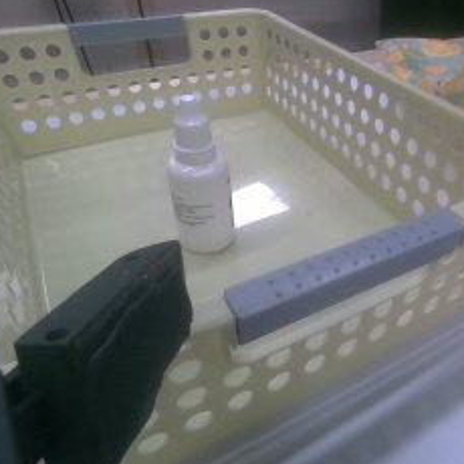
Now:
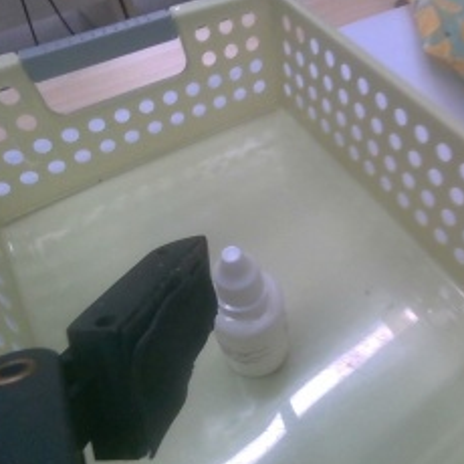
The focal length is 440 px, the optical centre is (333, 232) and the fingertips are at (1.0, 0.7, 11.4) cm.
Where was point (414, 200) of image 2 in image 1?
[364, 153]
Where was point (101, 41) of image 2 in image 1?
[131, 25]
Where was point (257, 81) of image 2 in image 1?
[245, 83]
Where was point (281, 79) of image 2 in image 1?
[264, 82]
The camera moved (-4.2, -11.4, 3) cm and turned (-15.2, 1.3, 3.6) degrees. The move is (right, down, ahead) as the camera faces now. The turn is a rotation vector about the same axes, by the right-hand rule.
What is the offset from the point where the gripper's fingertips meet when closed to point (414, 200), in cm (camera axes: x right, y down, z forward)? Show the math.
In image 1: (364, 153)
Lens distortion: small
Without the rotation = (364, 153) rotated by (15.2, -1.3, -3.6) degrees = (347, 22)
Shift in y = 22 − 200 = -178 px
Pixels from centre = 22 − 232 = -210 px
Depth = (focal length × move down − pixels from centre × move ahead) / shift = (440 × (-11.4) − (-210) × 3) / (-178) = (-5016 − (-630)) / (-178) = -4386 / (-178) = 24.6 cm
Right of the camera = (x − centre x) × depth / focal length = (414 − 333) × 24.6 / 440 = 4.5 cm
Down from the camera = (y − centre y) × depth / focal length = (200 − 232) × 24.6 / 440 = -1.8 cm
Offset = (right, down, depth) − fingertips = (4.5, -1.8, 24.6) − (1.0, 0.7, 11.4) = (3.5, -2.5, 13.2) cm
Is that point where the fingertips would close? no
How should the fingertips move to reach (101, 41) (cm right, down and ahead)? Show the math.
In image 1: (131, 25)
Lens distortion: small
Without the rotation = (131, 25) rotated by (15.2, -1.3, -3.6) degrees = (61, -129)
Shift in y = -129 − 41 = -170 px
Pixels from centre = -129 − 232 = -361 px
Depth = (focal length × move down − pixels from centre × move ahead) / shift = (440 × (-11.4) − (-361) × 3) / (-170) = (-5016 − (-1083)) / (-170) = -3933 / (-170) = 23.1 cm
Right of the camera = (x − centre x) × depth / focal length = (101 − 333) × 23.1 / 440 = -12.2 cm
Down from the camera = (y − centre y) × depth / focal length = (41 − 232) × 23.1 / 440 = -10.0 cm
Offset = (right, down, depth) − fingertips = (-12.2, -10.0, 23.1) − (1.0, 0.7, 11.4) = (-13.2, -10.7, 11.7) cm
Is that point where the fingertips would close? no
